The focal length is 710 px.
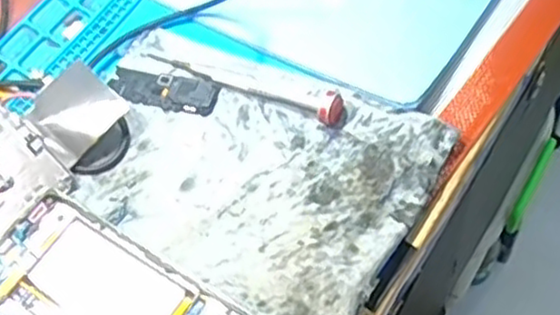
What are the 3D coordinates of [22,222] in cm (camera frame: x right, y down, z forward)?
(-13.0, 3.3, 36.3)

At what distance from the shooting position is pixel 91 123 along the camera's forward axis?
1.271 ft

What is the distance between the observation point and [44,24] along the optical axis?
0.442 metres

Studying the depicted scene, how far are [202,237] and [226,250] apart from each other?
1.5 cm

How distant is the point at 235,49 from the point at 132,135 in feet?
0.256

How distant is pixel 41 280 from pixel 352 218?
6.00 inches

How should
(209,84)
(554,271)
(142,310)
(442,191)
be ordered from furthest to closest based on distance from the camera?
(554,271) > (209,84) > (442,191) > (142,310)

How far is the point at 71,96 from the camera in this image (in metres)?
0.390

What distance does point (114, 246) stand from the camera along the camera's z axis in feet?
1.148

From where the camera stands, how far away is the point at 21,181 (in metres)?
0.379

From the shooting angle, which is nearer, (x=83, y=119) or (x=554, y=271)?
(x=83, y=119)

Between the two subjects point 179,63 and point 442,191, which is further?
point 179,63

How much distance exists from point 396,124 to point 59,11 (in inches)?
8.82

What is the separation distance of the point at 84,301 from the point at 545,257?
4.401ft

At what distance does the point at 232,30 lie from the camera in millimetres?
425

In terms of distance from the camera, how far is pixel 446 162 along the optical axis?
37.1 cm

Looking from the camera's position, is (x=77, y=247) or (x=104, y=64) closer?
(x=77, y=247)

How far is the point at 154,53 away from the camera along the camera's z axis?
0.425m

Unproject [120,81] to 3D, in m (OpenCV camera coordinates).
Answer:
(-0.093, -0.044, 0.417)

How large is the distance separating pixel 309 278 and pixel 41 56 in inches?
8.55

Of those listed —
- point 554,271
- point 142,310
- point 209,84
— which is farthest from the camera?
point 554,271

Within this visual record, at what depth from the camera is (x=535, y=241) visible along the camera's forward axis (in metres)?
1.487

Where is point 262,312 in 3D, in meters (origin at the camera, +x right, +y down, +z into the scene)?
(-0.008, 0.072, 0.334)
